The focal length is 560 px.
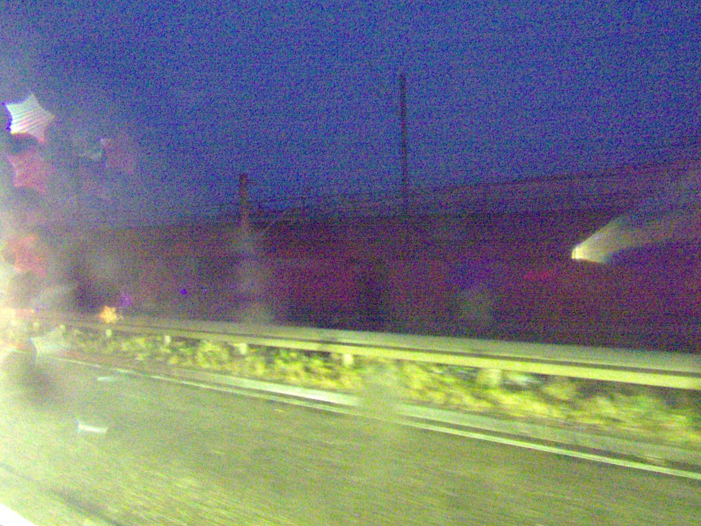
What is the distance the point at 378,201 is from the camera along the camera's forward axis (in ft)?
96.0

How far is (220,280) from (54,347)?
27.6 m

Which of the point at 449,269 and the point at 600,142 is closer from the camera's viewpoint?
the point at 600,142

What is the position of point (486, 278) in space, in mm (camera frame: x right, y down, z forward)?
(6008, 685, 25843)

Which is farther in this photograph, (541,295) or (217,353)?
(541,295)

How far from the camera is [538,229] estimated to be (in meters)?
16.7

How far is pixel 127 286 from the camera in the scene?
1778 inches

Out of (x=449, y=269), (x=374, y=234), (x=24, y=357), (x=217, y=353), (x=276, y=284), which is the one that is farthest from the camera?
(x=276, y=284)

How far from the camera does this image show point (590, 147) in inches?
903

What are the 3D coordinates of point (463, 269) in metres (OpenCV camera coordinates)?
(5.15, 0.30, 26.47)

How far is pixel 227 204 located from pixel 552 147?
1377 cm

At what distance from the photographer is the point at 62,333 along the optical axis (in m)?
11.9

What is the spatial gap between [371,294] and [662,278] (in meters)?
10.6

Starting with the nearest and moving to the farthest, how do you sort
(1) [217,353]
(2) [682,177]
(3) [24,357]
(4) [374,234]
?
(1) [217,353], (3) [24,357], (4) [374,234], (2) [682,177]

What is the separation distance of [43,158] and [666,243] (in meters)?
41.2

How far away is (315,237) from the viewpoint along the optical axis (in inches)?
843

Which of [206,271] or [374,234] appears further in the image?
[206,271]

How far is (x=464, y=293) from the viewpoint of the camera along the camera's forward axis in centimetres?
2650

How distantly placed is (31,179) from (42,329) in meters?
6.31

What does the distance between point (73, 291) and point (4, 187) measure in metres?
39.0

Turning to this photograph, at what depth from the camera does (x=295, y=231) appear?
2197 cm

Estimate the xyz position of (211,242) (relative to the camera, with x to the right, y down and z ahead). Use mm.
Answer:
(-6444, -926, 25012)

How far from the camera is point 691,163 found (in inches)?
832
